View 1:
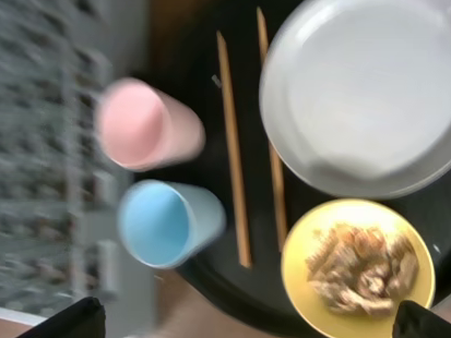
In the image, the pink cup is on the left.
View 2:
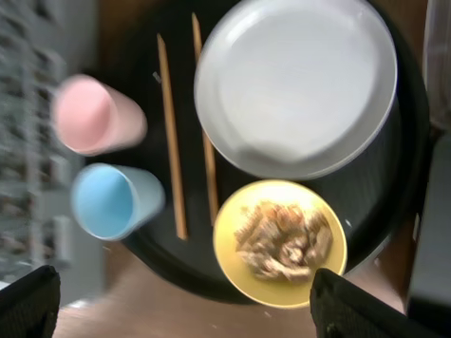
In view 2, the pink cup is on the left.
